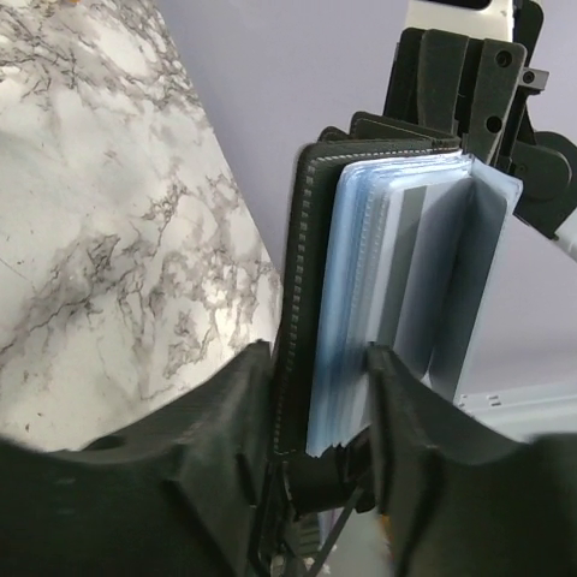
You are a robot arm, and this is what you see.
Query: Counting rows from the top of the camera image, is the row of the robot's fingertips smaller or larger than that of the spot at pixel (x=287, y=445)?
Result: smaller
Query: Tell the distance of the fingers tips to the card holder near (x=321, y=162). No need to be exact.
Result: 6 cm
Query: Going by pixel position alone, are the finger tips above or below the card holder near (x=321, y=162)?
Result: below
